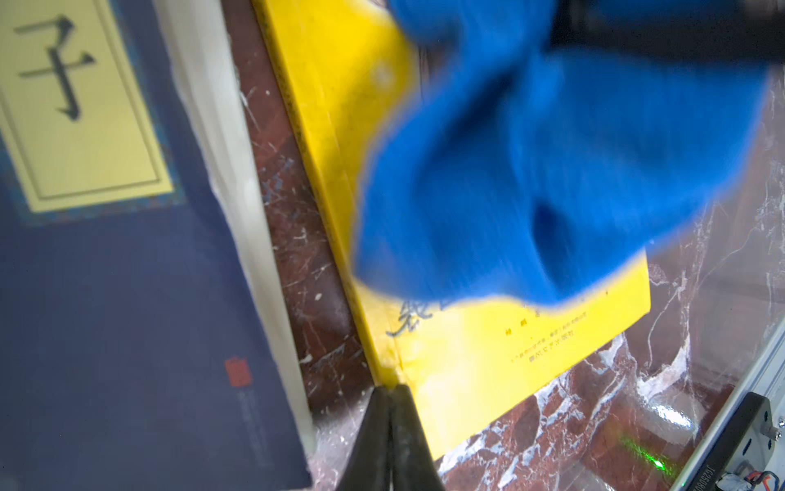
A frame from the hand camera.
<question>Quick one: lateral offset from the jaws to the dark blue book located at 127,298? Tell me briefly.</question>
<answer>Close to 0.067 m left.</answer>
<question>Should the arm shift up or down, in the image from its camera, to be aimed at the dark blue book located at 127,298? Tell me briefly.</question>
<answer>Up from the camera's view.</answer>
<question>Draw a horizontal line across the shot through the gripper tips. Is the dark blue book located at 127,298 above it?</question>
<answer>Yes.</answer>
